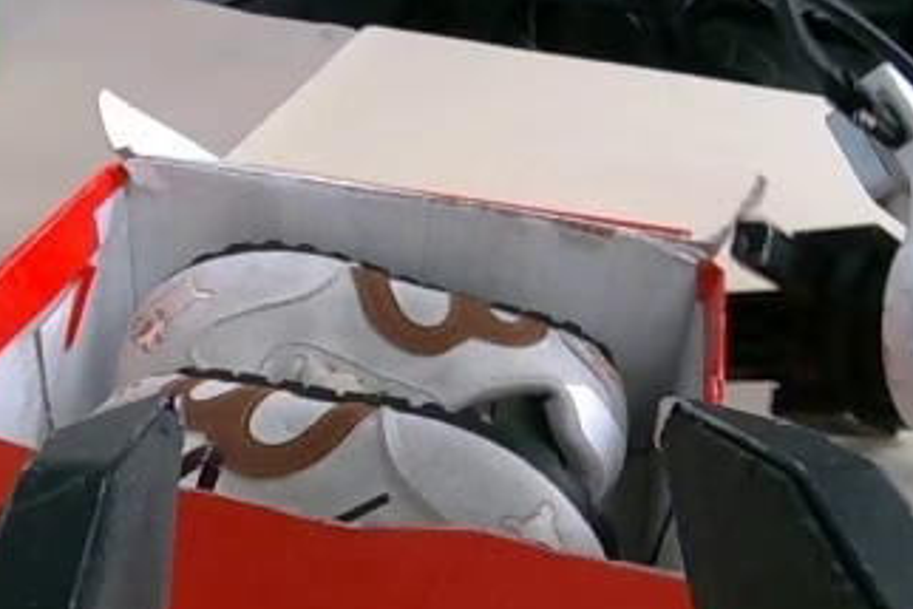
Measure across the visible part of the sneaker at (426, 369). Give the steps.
Real size ≈ 14.3 cm
Opposite edges: (148, 298), (628, 422)
Size in the image = √((628 - 148)² + (422 - 298)²) = 496 px
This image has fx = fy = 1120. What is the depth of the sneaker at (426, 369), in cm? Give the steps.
Distance = focal length · real size / size in the image = 1120 · 14.3 / 496 = 32.3 cm
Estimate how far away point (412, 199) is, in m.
0.342
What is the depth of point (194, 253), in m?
0.368
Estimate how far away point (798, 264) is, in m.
0.346
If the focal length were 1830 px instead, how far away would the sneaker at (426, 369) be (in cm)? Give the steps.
Distance = focal length · real size / size in the image = 1830 · 14.3 / 496 = 52.8 cm
